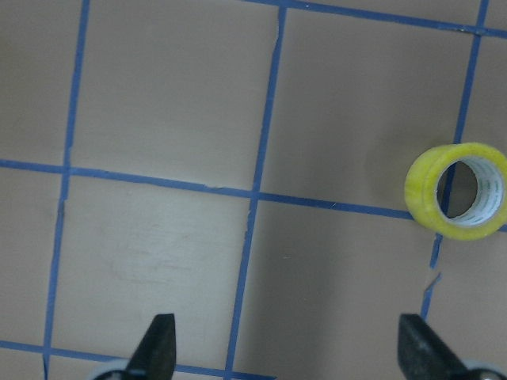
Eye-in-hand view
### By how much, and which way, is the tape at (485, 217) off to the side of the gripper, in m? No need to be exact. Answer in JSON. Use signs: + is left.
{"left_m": -0.26}

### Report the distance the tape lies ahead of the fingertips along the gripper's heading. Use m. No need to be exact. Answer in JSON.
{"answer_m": 0.28}

